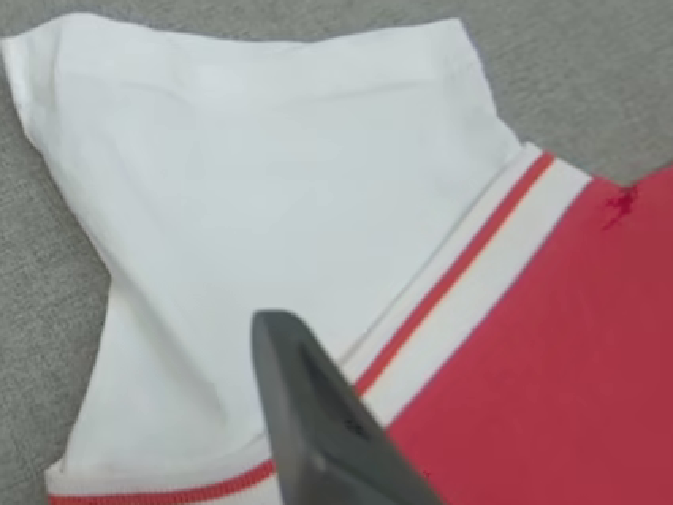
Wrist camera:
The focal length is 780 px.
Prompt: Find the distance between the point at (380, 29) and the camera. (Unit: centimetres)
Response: Roughly 24.3 cm.

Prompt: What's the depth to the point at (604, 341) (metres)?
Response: The point at (604, 341) sits about 0.209 m away.

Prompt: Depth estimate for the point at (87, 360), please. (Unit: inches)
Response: Around 6.7 in.

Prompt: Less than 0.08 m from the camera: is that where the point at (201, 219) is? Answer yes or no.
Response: no

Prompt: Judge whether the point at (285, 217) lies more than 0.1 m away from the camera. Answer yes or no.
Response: yes

